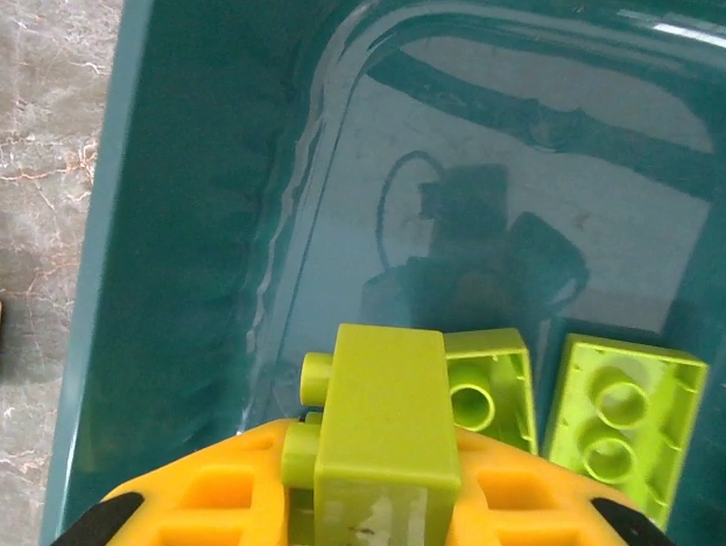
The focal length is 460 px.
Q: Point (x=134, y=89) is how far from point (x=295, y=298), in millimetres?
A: Around 80 mm.
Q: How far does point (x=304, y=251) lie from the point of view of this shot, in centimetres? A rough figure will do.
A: The depth is 14 cm.
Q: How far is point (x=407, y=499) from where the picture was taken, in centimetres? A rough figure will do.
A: About 6 cm from the camera.
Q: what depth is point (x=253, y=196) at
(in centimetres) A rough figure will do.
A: 13 cm, roughly.
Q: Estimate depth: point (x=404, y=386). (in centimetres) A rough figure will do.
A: 7 cm from the camera.
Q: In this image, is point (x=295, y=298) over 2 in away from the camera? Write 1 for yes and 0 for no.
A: 1
